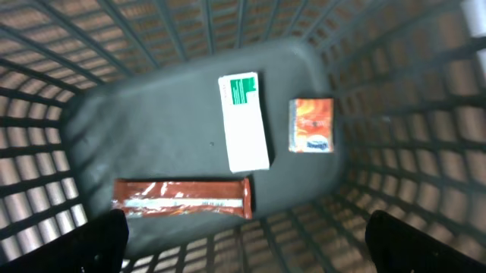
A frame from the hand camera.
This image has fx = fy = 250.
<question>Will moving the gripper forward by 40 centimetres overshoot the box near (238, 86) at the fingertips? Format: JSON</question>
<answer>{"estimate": true}</answer>
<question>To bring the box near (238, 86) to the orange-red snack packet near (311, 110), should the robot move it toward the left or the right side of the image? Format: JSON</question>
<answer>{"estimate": "right"}</answer>
